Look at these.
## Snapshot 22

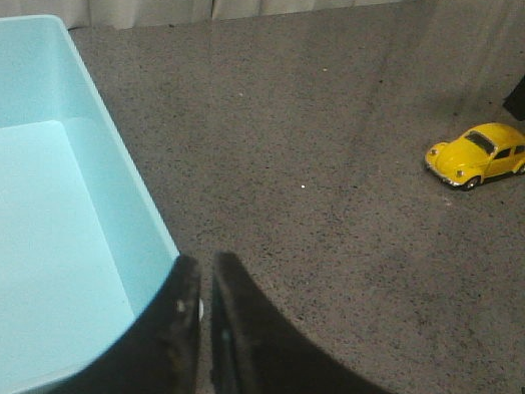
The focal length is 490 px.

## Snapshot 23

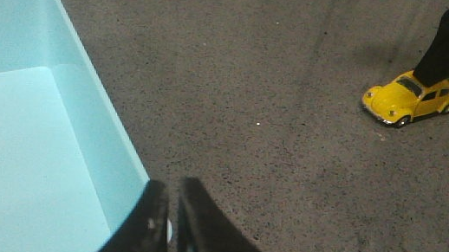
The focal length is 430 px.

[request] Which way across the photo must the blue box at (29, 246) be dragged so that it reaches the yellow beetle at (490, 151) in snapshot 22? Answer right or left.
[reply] right
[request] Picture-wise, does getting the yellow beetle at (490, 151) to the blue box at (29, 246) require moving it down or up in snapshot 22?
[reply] down
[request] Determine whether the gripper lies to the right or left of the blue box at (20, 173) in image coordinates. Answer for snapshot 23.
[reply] right
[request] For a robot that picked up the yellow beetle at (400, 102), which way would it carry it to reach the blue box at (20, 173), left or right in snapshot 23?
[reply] left
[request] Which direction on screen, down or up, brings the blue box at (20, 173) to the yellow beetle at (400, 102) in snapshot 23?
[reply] up
